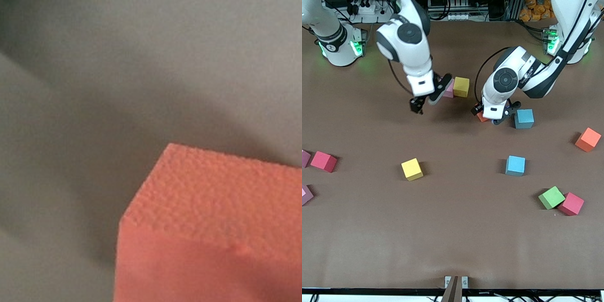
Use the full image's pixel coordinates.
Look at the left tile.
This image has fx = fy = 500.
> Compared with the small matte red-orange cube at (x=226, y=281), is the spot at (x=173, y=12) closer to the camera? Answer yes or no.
no
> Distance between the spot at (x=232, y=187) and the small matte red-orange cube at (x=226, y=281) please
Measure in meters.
The distance is about 0.035 m.
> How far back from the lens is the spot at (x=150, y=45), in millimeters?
I'd estimate 172 mm.
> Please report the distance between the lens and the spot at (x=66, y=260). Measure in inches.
I'd estimate 8.6 in.
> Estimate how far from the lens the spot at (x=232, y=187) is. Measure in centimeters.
I'd estimate 15.8 cm.
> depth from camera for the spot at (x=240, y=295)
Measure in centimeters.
Looks like 13.3 cm.
